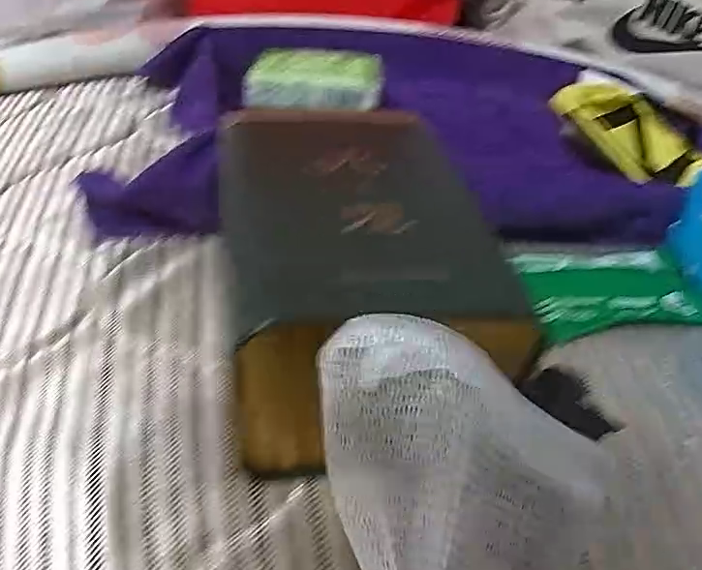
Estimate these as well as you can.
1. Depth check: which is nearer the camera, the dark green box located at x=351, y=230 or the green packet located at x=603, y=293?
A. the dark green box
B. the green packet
A
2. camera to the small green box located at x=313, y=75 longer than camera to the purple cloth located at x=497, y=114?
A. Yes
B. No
B
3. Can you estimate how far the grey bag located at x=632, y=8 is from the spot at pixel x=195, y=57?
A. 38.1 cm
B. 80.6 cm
A
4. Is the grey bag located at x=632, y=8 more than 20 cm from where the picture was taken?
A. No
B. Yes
B
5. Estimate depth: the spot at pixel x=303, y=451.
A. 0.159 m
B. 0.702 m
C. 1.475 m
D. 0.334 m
A
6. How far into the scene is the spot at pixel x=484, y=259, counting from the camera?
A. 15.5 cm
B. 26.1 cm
A
